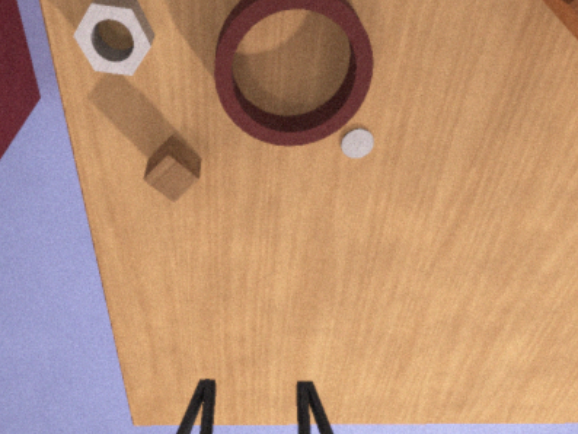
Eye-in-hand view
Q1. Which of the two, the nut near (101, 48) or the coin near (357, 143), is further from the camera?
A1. The coin

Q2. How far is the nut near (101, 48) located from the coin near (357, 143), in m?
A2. 0.18m

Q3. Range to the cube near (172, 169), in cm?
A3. 35cm

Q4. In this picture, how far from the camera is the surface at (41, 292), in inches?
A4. 65in

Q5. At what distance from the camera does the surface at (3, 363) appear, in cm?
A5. 186cm

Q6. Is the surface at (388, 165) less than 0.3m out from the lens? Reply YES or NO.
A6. NO

